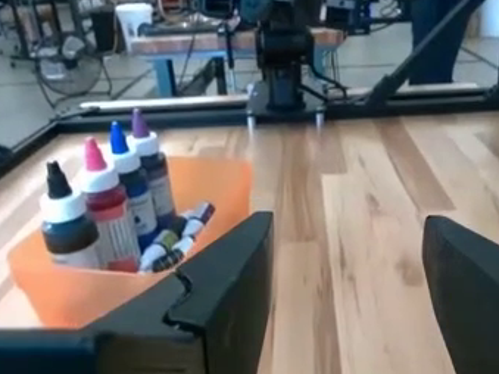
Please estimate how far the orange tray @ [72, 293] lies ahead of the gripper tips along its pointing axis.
0.155 m
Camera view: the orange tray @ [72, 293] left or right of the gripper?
Left
